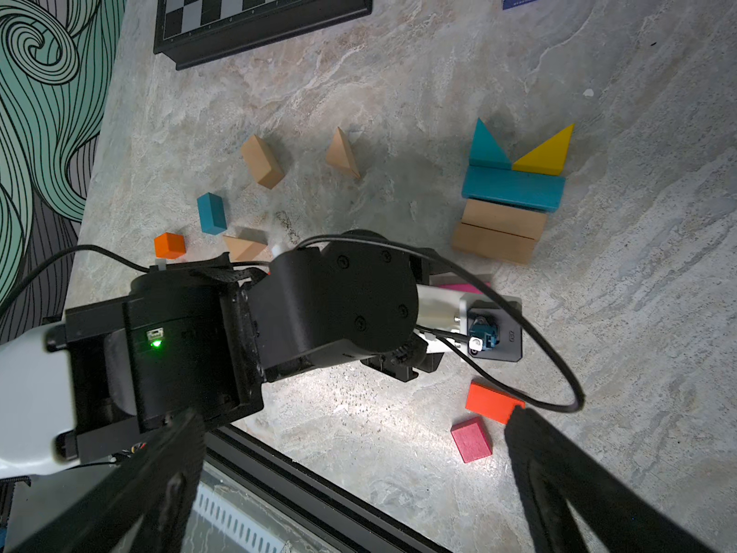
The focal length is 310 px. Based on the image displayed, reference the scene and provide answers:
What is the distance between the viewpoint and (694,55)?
29.8cm

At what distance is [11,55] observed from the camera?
44.6 centimetres

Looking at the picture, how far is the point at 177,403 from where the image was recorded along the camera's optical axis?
152mm

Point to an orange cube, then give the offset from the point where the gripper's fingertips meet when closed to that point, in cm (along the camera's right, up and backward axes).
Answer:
(169, 245), offset (-30.0, 9.4, -36.2)

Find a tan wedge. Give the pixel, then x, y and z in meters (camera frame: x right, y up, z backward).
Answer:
[343,155], at (-0.031, 0.136, -0.374)

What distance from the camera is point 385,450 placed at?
0.354 m

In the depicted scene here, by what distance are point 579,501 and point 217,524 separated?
1.664ft

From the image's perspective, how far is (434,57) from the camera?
0.374 m

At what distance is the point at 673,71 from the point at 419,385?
37.0 cm

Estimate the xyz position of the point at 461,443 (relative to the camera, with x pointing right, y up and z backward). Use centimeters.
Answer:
(9.3, -15.6, -32.1)

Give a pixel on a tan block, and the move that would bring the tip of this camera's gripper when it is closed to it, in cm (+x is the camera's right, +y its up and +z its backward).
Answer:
(262, 161), offset (-13.7, 19.4, -31.3)

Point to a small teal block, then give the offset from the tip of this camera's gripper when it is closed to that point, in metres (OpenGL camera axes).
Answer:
[211,212], offset (-0.223, 0.136, -0.340)

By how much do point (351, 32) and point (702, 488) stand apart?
0.570 meters

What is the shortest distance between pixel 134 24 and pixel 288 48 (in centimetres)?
38.7

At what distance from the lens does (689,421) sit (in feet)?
0.914

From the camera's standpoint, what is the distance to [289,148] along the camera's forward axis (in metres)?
0.429

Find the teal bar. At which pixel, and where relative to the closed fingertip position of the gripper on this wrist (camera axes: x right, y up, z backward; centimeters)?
(513, 191), offset (14.9, 12.9, -22.5)

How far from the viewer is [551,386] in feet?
1.020

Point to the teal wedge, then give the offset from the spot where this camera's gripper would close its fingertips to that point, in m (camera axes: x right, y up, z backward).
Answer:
(486, 149), offset (0.122, 0.169, -0.224)

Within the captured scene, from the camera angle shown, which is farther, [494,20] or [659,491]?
[494,20]

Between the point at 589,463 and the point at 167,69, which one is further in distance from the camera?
the point at 167,69

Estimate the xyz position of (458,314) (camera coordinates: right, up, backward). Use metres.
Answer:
(0.063, -0.025, -0.224)

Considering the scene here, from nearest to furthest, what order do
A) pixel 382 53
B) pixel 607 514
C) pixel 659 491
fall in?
pixel 607 514
pixel 659 491
pixel 382 53
